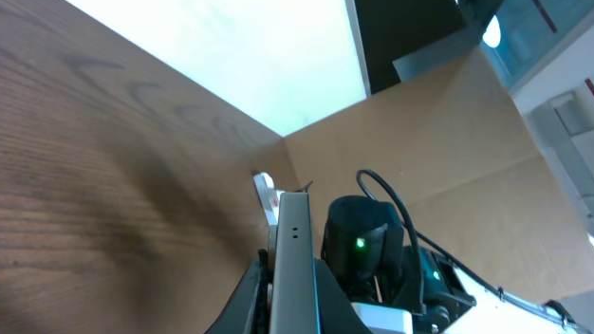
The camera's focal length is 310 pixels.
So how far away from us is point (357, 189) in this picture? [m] 1.115 m
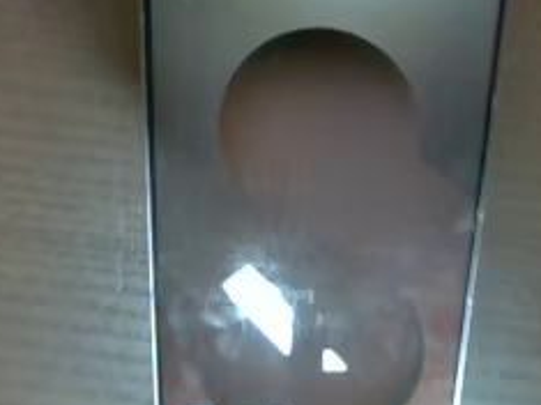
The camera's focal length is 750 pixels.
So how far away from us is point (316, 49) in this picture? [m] 0.165 m
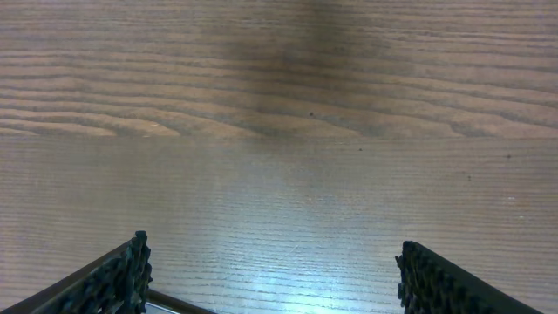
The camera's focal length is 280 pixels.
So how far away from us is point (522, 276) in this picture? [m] 0.236 m
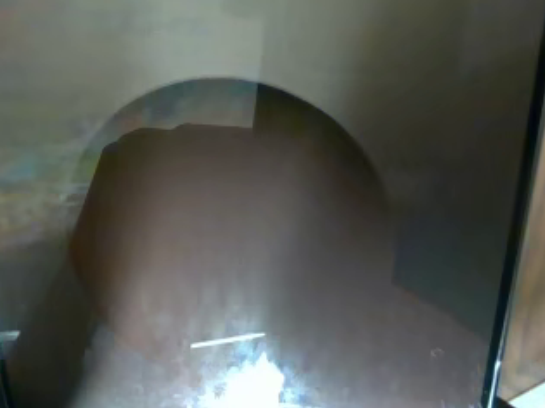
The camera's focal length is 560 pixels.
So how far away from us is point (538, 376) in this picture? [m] 0.526 m
